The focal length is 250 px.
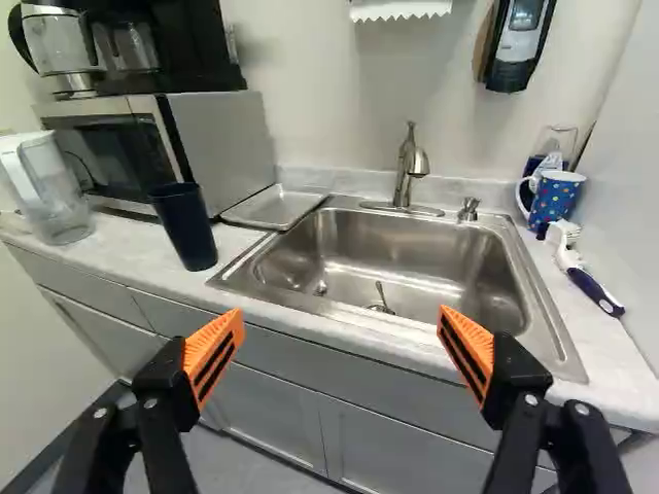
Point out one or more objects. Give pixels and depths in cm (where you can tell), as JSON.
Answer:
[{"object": "dark cup", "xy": [184, 225], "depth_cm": 46.4}, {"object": "faucet", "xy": [410, 169], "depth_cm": 52.1}, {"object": "microwave", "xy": [169, 149], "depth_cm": 54.1}, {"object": "pitcher", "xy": [46, 190]}, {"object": "sink", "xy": [412, 256], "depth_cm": 77.5}, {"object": "metal tray", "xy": [274, 206], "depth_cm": 81.9}]

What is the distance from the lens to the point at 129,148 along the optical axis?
0.59 meters

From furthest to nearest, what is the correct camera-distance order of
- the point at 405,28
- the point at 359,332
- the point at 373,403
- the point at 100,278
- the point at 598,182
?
1. the point at 405,28
2. the point at 100,278
3. the point at 598,182
4. the point at 373,403
5. the point at 359,332

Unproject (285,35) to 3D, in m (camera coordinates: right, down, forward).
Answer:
(-0.160, -0.670, 0.723)

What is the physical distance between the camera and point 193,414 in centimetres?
11.9

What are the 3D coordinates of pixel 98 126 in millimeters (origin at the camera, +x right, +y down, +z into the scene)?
(-603, -331, 593)

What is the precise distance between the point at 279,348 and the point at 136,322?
459mm

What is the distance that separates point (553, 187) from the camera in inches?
21.92

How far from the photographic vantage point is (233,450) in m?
0.94

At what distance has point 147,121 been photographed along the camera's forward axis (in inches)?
20.64

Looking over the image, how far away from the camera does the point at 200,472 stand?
87.5 cm

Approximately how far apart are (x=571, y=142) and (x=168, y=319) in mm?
1048

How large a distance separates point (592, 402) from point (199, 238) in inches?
26.15

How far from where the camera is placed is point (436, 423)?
420 millimetres

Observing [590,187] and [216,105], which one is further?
[216,105]

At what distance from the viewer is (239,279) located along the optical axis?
0.50 metres

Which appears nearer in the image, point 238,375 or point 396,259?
point 238,375

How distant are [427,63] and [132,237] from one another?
92.9 centimetres
